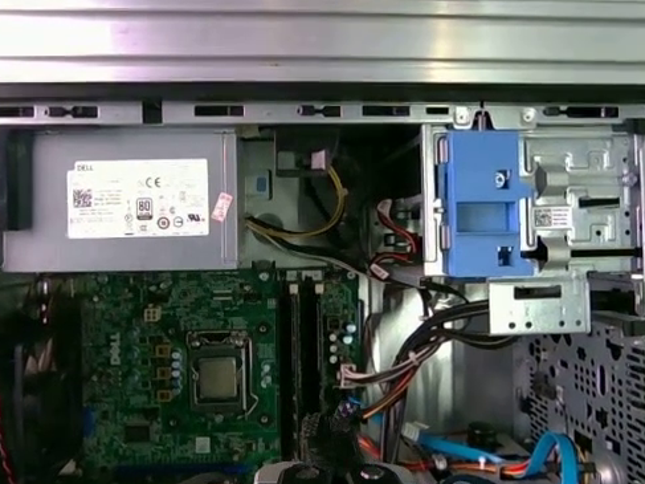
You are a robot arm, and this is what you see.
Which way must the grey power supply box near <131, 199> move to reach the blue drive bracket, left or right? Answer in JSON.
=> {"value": "right"}
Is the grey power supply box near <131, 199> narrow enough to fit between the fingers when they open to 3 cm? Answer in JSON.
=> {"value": false}
